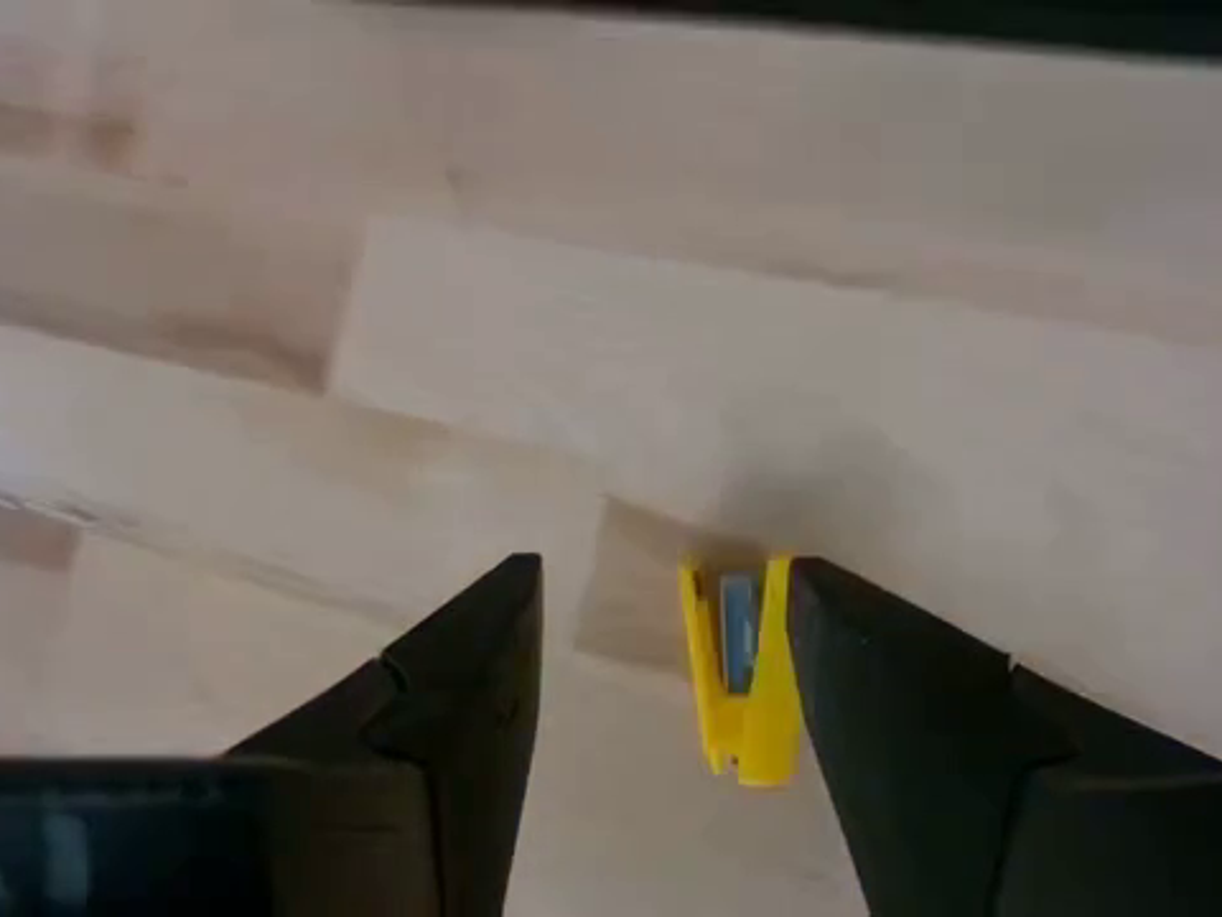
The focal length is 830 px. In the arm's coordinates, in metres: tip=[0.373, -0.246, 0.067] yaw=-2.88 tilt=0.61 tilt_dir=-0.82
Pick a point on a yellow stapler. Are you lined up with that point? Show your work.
Yellow stapler: pixel (742, 668)
Going straight down, the gripper lands at: (733, 612)
Gap right in the image ≈ 0.002 m
Gap up in the image ≈ -0.010 m
Image right, in the arm's axes = (cos(yaw), sin(yaw)) = (cos(-2.88), sin(-2.88)) = (-0.966, -0.259)
Image up, in the arm's axes = (-sin(yaw), cos(yaw)) = (0.259, -0.966)
Move = gap right × image right + gap up × image up = 0.002 × (-0.966, -0.259) + (-0.010) × (0.259, -0.966) = (-0.005, 0.009) m
New position = tip + move = (0.373, -0.246) + (-0.005, 0.009) = (0.368, -0.237) m
Length of the move = √((-0.005)² + 0.009²) = 0.010 m
Lined up (within 0.02 m)? 0.010 < 0.02, so yes
